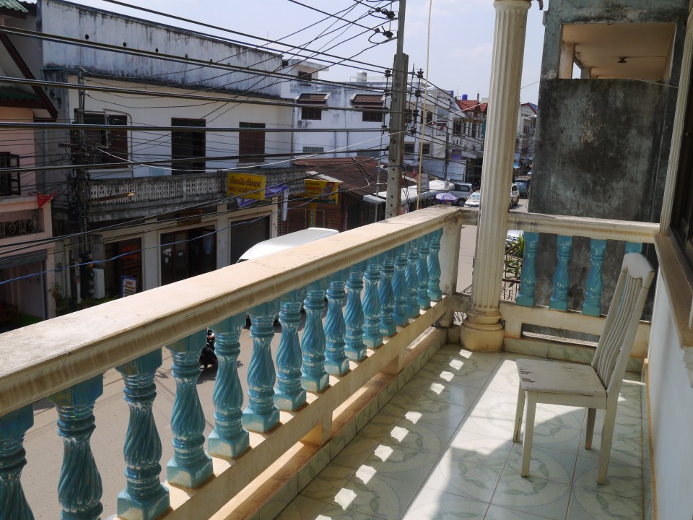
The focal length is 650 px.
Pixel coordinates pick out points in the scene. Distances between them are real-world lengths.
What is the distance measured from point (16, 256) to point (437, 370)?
994 cm

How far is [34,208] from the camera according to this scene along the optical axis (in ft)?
39.8

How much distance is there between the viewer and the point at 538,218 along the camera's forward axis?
3834 millimetres

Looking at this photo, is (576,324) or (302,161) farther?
(302,161)

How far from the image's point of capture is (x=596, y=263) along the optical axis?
12.2ft

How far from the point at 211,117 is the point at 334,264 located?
1538cm

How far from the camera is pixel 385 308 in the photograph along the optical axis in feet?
10.2

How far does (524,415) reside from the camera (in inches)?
125

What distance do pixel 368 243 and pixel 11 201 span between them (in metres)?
11.0

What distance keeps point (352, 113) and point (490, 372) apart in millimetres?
24558

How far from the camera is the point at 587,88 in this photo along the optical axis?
6869mm

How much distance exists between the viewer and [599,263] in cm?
371

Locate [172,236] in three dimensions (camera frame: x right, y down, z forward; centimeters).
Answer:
(-444, -60, 1644)

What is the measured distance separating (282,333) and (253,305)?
1.40 feet

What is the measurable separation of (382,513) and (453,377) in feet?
4.48

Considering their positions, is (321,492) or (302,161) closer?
(321,492)

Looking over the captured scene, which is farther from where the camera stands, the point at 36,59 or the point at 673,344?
the point at 36,59

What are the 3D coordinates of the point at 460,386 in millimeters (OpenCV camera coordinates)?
(602, 667, 3431)

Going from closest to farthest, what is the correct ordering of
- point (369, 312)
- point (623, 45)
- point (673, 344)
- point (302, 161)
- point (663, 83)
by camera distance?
point (673, 344) < point (369, 312) < point (663, 83) < point (623, 45) < point (302, 161)

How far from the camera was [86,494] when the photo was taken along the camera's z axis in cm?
133

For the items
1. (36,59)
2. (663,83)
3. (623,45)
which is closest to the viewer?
(663,83)

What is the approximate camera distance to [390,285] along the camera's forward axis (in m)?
3.13

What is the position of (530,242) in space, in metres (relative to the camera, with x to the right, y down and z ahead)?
(1.11, -0.11, 3.90)
